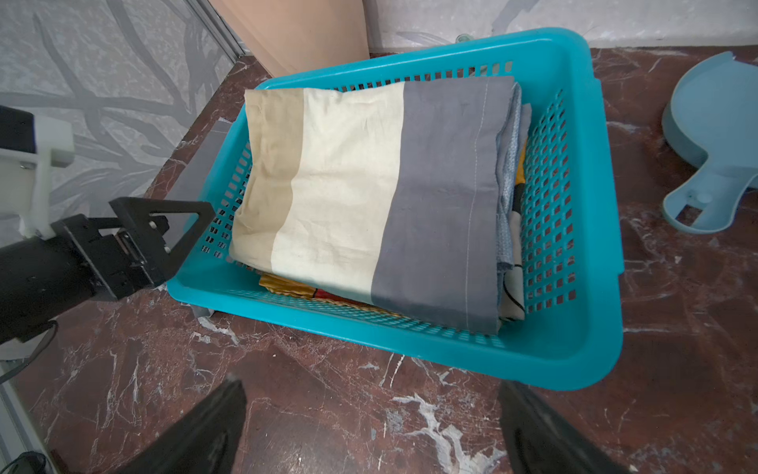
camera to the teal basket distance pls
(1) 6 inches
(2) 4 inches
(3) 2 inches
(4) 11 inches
1

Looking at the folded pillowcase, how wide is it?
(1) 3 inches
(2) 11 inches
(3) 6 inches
2

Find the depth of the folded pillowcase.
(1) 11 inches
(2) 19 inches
1

